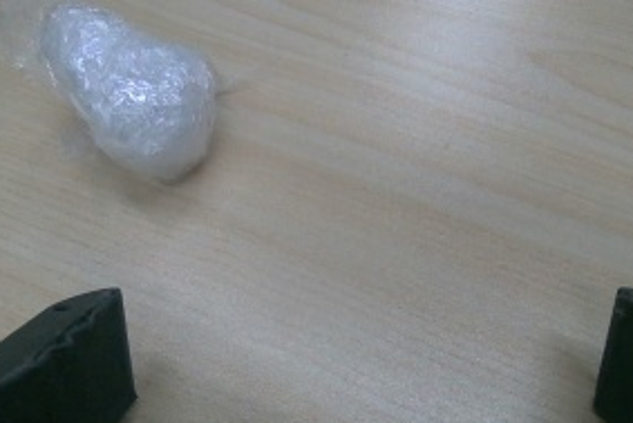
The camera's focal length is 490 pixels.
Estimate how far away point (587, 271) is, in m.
0.114
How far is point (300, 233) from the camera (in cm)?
11.8
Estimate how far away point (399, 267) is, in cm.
11.4
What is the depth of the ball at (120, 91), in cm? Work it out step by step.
Physical span ≈ 4.4 cm
Edges: (41, 55), (210, 132)
Span in pixels = √((210 − 41)² + (132 − 55)²) = 186 px
Depth = focal length × physical span / span in pixels = 490 × 4.4 / 186 = 11.6 cm
